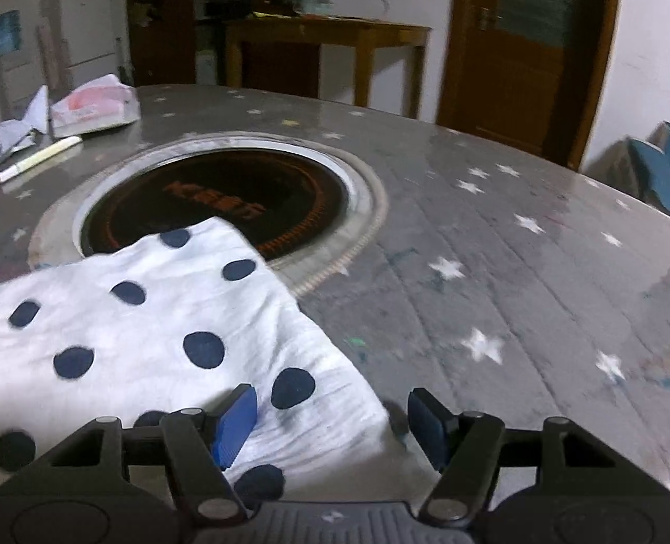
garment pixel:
(149, 337)
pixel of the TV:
not visible
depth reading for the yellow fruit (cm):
no yellow fruit in this image
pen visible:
yes
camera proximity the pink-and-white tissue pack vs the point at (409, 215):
point at (409, 215)
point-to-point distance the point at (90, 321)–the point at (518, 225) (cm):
32
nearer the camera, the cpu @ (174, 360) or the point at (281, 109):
cpu not visible
